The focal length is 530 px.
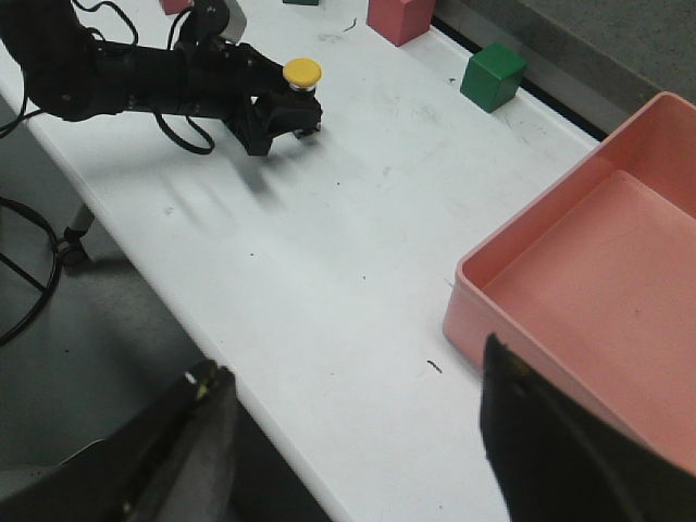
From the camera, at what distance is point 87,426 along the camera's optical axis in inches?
45.46

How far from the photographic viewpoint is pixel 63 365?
1224 mm

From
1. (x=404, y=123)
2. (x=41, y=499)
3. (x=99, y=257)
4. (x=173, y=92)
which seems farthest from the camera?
(x=99, y=257)

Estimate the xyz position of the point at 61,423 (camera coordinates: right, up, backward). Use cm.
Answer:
(-60.5, -37.4, -115.5)

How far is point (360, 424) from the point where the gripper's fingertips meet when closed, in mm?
319

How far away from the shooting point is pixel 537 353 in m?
0.365

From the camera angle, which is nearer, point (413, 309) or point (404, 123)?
point (413, 309)

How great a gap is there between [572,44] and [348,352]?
15.86 inches

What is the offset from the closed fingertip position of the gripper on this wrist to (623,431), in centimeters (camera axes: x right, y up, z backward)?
(17.2, -8.3, -22.3)

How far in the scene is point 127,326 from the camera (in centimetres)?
128.6

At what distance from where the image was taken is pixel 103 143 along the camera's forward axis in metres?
0.555

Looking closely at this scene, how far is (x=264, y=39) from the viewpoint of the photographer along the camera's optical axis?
0.670m

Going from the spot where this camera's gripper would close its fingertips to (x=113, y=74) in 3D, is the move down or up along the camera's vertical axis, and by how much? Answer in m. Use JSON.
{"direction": "up", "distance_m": 0.167}

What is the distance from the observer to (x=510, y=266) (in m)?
0.501

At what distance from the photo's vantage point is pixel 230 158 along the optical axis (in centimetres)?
55.7

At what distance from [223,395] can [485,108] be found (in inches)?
22.92

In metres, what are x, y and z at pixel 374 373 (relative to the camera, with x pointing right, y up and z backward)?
(0.025, -0.103, -0.442)

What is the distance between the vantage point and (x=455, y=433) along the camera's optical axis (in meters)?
0.420

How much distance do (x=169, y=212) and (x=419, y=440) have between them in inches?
12.07

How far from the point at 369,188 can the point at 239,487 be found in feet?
2.700

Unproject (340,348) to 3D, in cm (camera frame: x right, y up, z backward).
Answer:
(-0.3, -8.4, -45.2)

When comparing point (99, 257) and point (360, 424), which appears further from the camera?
point (99, 257)

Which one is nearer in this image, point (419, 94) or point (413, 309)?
point (413, 309)

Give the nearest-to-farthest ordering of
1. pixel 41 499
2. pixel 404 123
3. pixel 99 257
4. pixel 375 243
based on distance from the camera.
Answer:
pixel 41 499 < pixel 375 243 < pixel 404 123 < pixel 99 257

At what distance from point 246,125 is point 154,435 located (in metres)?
0.446

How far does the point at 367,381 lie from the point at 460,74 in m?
0.411

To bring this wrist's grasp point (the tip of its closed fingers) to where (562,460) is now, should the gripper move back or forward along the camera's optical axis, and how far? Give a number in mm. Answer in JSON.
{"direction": "back", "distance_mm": 41}
